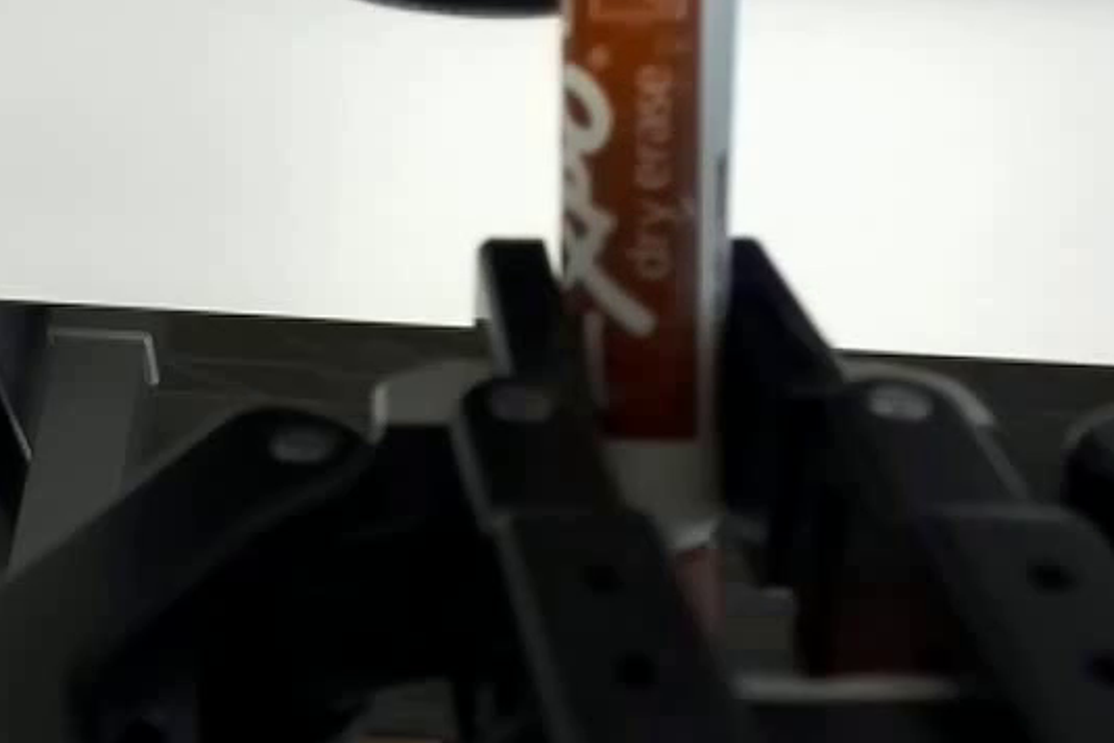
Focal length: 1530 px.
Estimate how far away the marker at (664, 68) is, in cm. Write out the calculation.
Real span ≈ 1.6 cm
Edges: (565, 67), (732, 69)
Apparent span = √((732 − 565)² + (69 − 67)²) = 167 px
Depth = focal length × real span ÷ apparent span = 1530 × 1.6 ÷ 167 = 14.7 cm
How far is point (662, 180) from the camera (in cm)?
14.8
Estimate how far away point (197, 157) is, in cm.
41.0
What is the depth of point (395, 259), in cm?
44.4
